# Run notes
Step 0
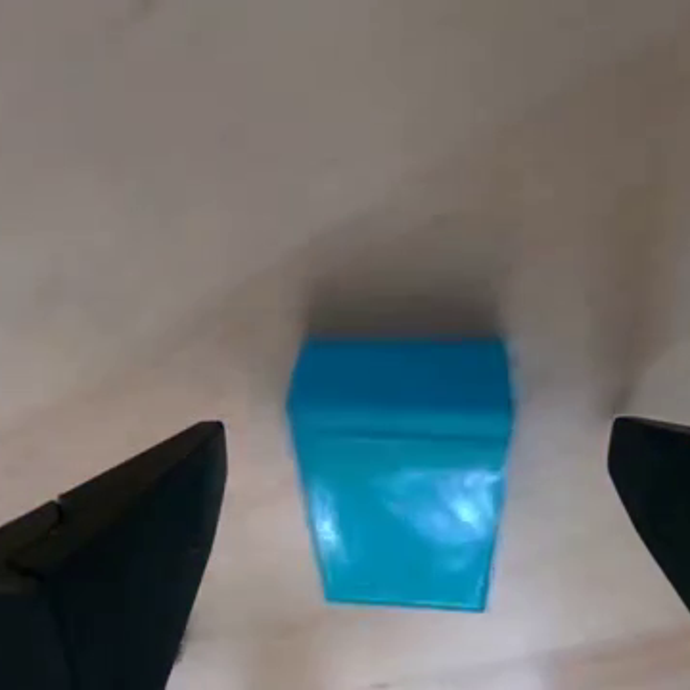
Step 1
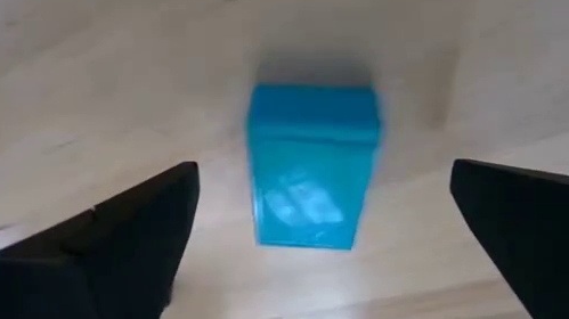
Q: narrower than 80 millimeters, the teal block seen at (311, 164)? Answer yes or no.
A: Yes.
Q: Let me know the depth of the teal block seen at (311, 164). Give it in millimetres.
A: 94 millimeters.
